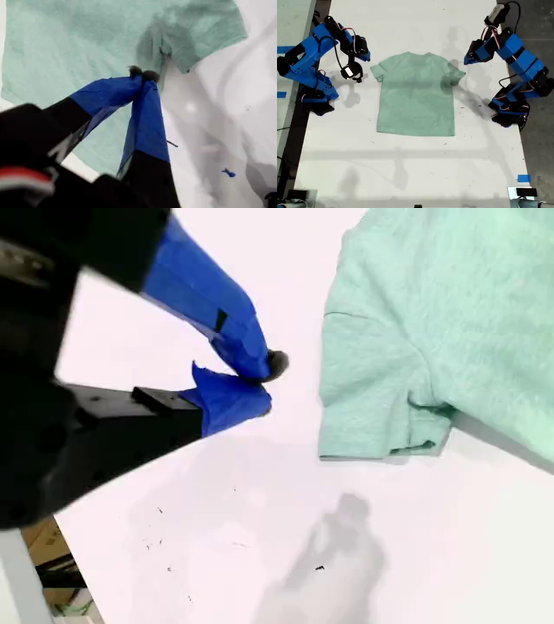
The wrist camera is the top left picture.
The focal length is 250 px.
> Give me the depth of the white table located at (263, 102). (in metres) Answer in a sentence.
Relative to the camera, the white table located at (263, 102) sits at a depth of 0.247 metres.
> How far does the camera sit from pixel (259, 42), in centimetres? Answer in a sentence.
Pixel (259, 42) sits 23.3 centimetres from the camera.
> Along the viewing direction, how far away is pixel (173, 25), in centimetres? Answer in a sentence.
Measured from the camera, pixel (173, 25) is 24.7 centimetres away.
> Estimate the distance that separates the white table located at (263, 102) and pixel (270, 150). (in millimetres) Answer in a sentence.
The real-world distance between the white table located at (263, 102) and pixel (270, 150) is approximately 52 millimetres.
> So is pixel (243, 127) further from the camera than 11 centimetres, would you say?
Yes.
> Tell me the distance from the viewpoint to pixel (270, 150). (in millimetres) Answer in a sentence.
The estimated depth of pixel (270, 150) from the camera is 260 millimetres.
